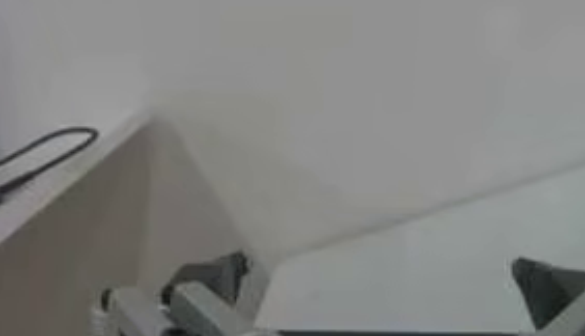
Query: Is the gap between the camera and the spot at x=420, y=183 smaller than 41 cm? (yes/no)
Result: no
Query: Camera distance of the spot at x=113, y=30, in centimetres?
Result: 72.2 cm
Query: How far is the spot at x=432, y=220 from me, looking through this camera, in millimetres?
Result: 683 mm
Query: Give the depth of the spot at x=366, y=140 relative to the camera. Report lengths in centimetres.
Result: 69.5 cm
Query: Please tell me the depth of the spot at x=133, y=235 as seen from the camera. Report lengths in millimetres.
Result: 793 mm
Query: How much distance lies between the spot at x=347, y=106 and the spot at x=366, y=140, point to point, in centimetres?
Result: 3.9 cm
